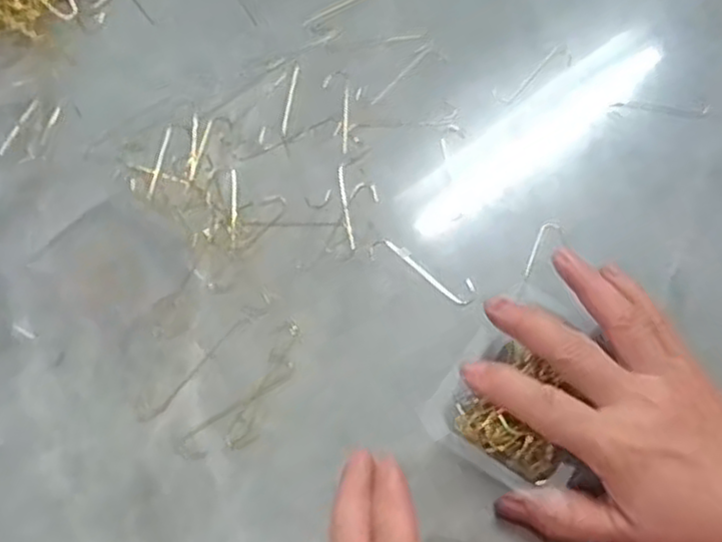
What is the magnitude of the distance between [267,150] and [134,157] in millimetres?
73

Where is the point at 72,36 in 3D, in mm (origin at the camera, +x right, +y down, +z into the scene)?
(-169, -143, 504)

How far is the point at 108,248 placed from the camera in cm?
43.1

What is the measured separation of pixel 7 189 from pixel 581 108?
1.062 feet

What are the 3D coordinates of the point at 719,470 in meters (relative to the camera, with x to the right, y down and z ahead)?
(0.153, 0.085, 0.296)

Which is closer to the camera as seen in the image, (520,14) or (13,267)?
(13,267)

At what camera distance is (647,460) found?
0.302 metres

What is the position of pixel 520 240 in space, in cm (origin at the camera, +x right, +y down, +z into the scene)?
(8.9, -1.7, 40.6)

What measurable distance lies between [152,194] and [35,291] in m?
0.075

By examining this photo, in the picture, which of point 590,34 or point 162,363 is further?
point 590,34

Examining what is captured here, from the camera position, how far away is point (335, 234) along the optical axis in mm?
424

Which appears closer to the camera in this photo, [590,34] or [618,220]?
[618,220]

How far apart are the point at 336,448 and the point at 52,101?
270 mm

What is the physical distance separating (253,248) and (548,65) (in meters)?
0.212

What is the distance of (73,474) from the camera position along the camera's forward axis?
1.242 feet

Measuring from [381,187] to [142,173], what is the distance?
132 mm

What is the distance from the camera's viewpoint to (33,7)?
0.500 m

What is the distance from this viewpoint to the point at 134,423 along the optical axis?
386 millimetres

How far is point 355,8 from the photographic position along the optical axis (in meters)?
0.502

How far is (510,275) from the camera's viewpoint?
39.6 centimetres

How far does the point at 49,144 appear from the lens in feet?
1.532
